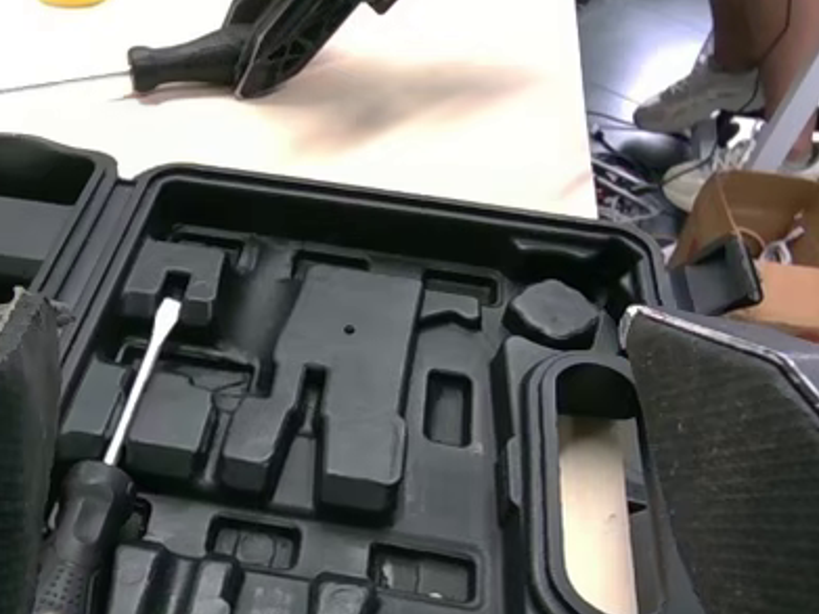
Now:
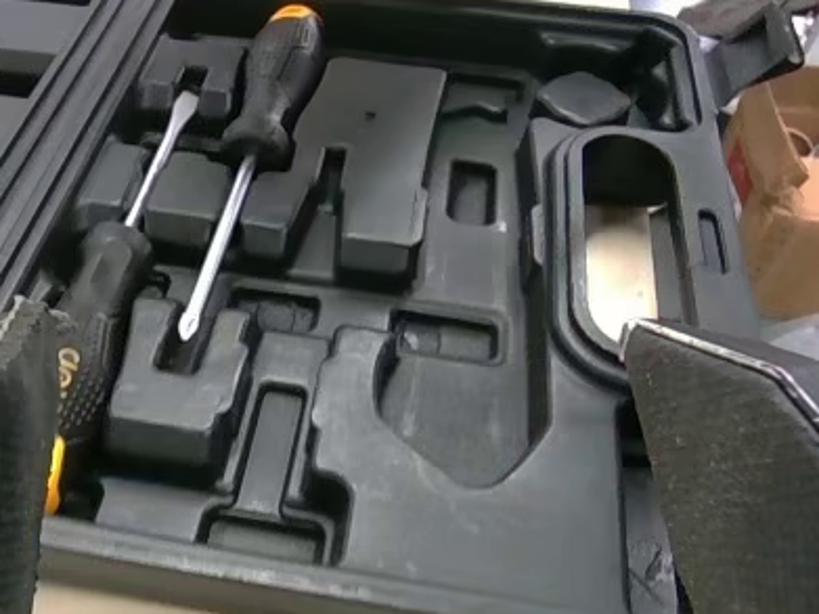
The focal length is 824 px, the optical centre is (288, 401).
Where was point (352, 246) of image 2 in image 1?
[333, 482]
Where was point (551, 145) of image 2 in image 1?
[526, 369]
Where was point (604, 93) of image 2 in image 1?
[575, 305]
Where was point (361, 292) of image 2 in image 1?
[341, 525]
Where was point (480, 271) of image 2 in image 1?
[458, 499]
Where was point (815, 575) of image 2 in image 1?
on the gripper
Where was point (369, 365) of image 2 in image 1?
out of view
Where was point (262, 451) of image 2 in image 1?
out of view
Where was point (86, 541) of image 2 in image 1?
out of view
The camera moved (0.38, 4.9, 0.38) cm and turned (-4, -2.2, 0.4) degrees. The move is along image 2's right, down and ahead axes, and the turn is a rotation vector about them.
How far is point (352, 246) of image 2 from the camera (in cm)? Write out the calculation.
Same point in image 1: (333, 482)
Lens distortion: small
With the camera's turn undone = (333, 482) rotated by (4, 2.2, -0.4) degrees = (365, 424)
Parallax in y = 424 − 246 = 178 px
Pixels from centre = 424 − 401 = 23 px
Depth = (focal length × move down − pixels from centre × move ahead) / parallax = (824 × 4.9 − 23 × 0.38) / 178 = (4037.6 − 8.74) / 178 = 4028.86 / 178 = 22.6 cm
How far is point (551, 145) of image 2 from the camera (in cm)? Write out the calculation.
Same point in image 1: (526, 369)
Lens distortion: small
With the camera's turn undone = (526, 369) rotated by (4, 2.2, -0.4) degrees = (562, 309)
Parallax in y = 309 − 145 = 164 px
Pixels from centre = 309 − 401 = -92 px
Depth = (focal length × move down − pixels from centre × move ahead) / parallax = (824 × 4.9 − (-92) × 0.38) / 164 = (4037.6 − (-34.96)) / 164 = 4072.56 / 164 = 24.8 cm
